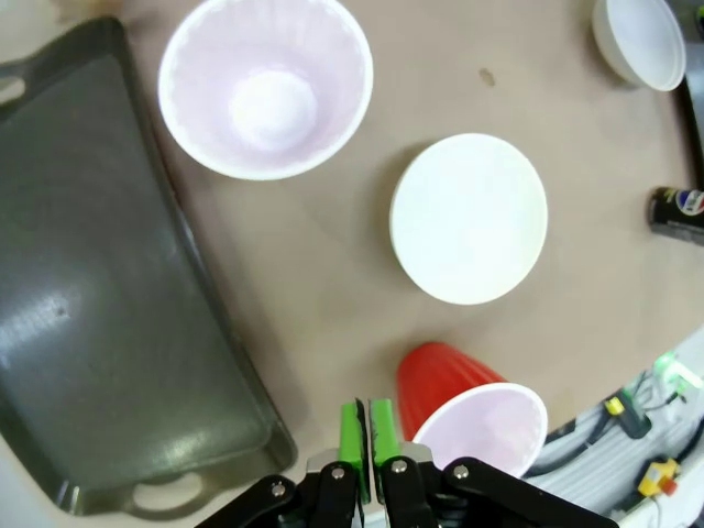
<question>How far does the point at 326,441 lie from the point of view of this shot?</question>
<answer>34.0 centimetres</answer>
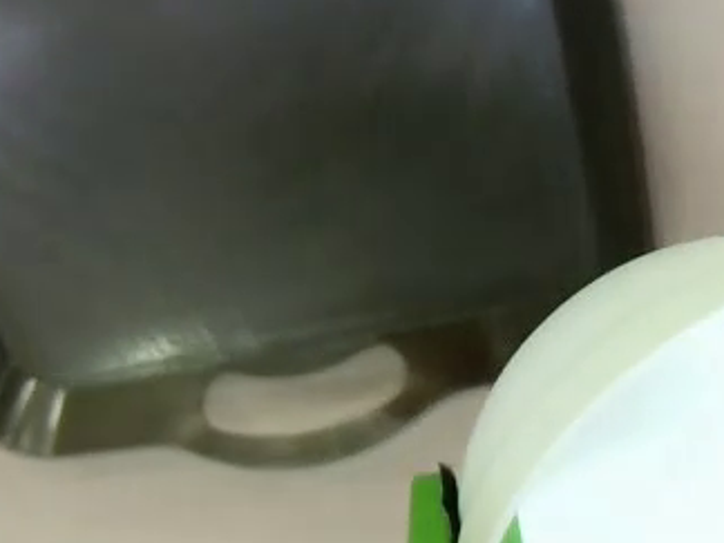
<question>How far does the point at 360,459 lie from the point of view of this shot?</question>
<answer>35.9 centimetres</answer>
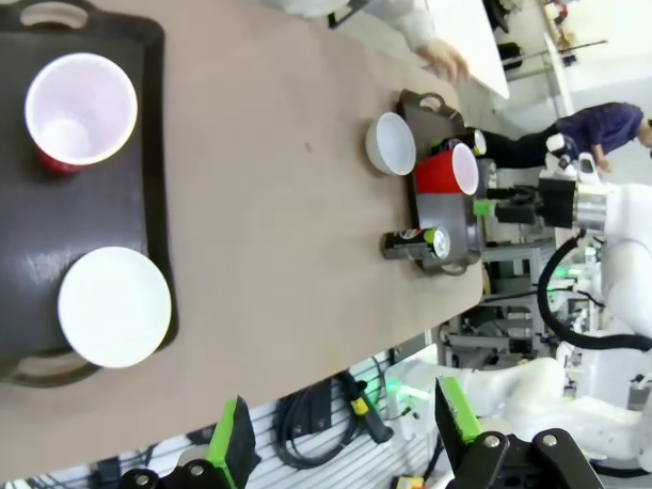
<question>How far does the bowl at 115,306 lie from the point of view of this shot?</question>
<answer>36.8 centimetres</answer>
